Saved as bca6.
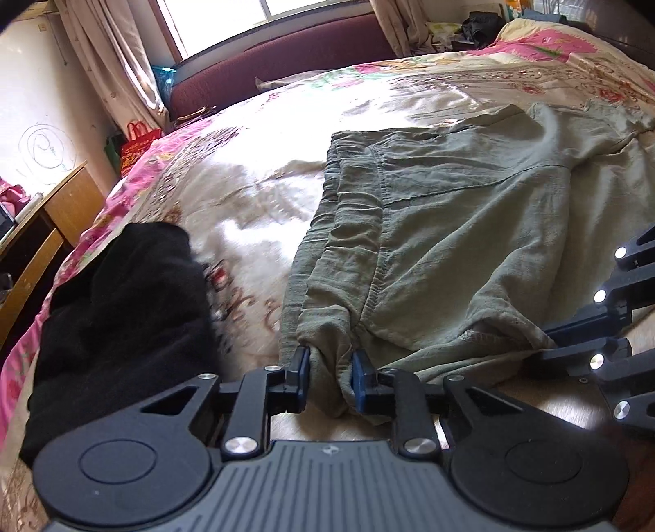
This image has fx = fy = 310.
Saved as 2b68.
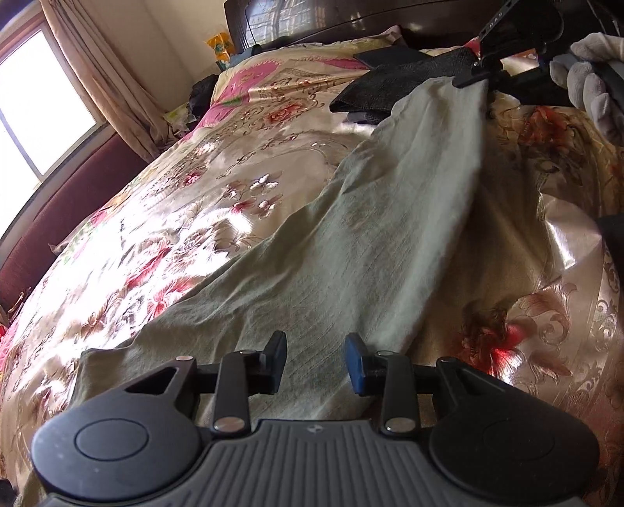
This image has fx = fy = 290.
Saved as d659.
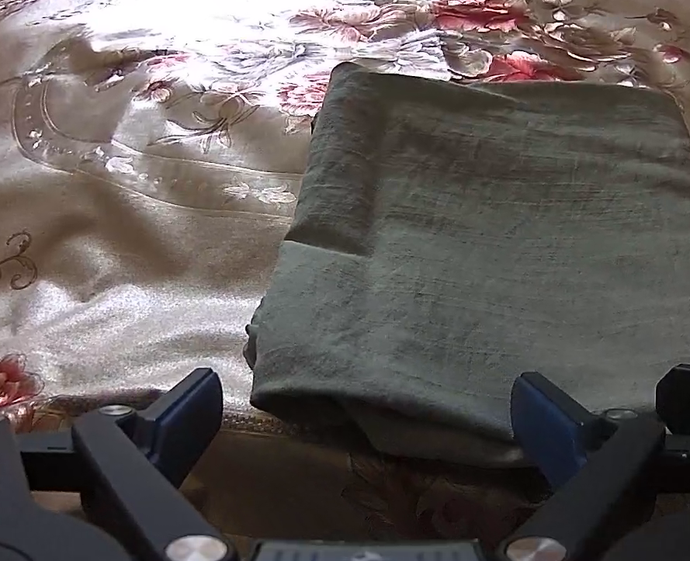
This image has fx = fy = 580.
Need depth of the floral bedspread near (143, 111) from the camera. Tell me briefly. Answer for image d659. Around 366 mm.
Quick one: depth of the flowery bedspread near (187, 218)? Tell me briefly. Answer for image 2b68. 419 mm from the camera.
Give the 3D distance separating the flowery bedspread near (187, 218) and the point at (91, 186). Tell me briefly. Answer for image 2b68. The distance is about 1866 mm.
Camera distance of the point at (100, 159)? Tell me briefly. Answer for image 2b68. Depth: 1558 mm.
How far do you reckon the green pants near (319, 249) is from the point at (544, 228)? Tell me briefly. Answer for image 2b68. It comes to 169 mm.
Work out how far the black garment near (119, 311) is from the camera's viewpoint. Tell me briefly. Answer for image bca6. 217 mm or so.
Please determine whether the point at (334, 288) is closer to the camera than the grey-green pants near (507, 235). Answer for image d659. yes
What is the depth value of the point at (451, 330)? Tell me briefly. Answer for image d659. Maybe 182 mm.
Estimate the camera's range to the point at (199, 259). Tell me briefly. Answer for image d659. Around 282 mm.
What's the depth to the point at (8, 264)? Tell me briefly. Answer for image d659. Somewhere near 295 mm.
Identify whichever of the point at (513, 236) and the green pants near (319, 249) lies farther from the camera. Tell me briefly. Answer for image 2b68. The green pants near (319, 249) is deeper.
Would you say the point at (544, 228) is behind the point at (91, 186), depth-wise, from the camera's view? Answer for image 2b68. no
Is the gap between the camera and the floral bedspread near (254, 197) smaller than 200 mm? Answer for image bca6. no
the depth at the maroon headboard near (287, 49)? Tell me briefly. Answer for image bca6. I'd estimate 1590 mm.
